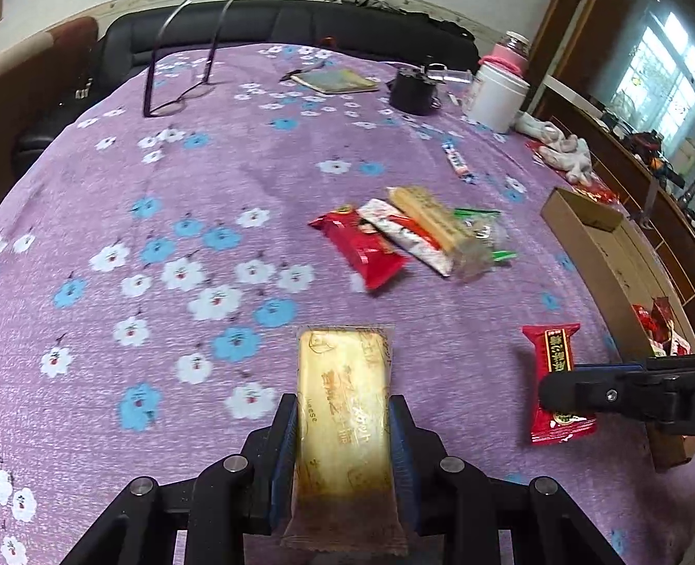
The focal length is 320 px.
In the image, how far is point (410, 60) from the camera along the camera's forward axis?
48.29 inches

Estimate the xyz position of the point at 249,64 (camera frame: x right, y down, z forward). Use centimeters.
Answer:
(-16.0, -37.4, 42.8)

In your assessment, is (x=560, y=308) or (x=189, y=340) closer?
(x=189, y=340)

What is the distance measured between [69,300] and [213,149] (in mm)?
173

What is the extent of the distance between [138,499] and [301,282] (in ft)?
0.455

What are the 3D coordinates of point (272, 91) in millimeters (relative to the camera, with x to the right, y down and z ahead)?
(-96, -255, 358)

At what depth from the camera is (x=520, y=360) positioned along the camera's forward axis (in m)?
0.178

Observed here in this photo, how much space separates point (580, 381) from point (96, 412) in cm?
22.1

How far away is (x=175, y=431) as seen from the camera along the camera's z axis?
11.2 cm

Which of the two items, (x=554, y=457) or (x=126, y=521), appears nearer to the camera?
(x=126, y=521)

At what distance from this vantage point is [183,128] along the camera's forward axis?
261mm

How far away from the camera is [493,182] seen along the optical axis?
0.315 metres

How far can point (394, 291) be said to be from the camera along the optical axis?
18.8 cm

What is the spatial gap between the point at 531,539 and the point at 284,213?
21.2 cm

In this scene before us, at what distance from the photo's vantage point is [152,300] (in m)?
0.148

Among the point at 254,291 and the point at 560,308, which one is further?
the point at 560,308

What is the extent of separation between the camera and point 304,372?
11.6cm

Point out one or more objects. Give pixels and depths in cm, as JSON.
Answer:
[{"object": "yellow wafer packet", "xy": [343, 403], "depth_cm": 11.0}, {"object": "purple flowered tablecloth", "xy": [138, 272], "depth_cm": 15.7}, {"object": "red snack packet", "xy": [544, 352], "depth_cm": 13.8}, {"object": "dark cup", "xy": [413, 89], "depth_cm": 36.5}, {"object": "white jar", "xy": [496, 94], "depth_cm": 39.6}]
